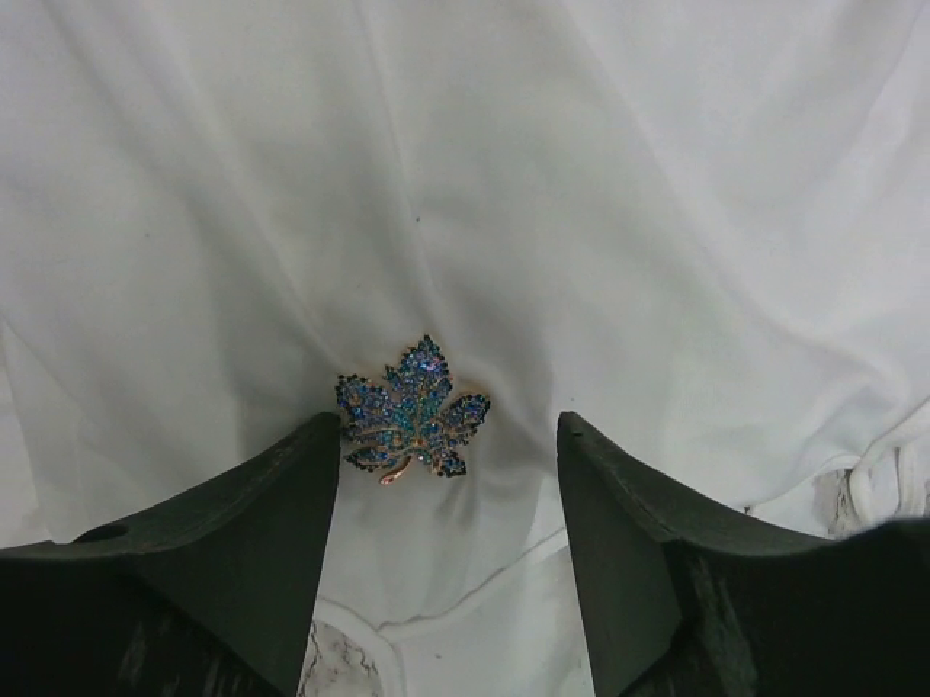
Which is it in the photo: is the brooch to the left or to the right of the white garment at (647,214)? Left
Suppose the gripper extends 0.03 m forward. Do the fingertips end up beyond the point level with the white garment at (647,214)? Return a boolean. False
Down or up: in the picture, where is the brooch compared with the white garment at (647,214)? Down
